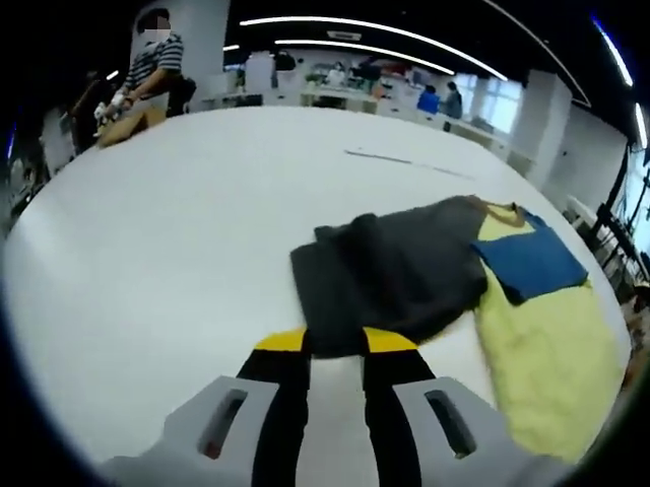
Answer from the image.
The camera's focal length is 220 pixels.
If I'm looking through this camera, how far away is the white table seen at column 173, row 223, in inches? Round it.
Roughly 7 in.
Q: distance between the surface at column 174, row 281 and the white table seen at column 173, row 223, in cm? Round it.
Looks like 8 cm.
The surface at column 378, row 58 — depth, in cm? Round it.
I'd say 405 cm.
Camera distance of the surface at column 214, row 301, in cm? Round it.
Depth: 13 cm.
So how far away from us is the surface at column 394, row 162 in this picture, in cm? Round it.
Depth: 37 cm.
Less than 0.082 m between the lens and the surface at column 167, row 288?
nope
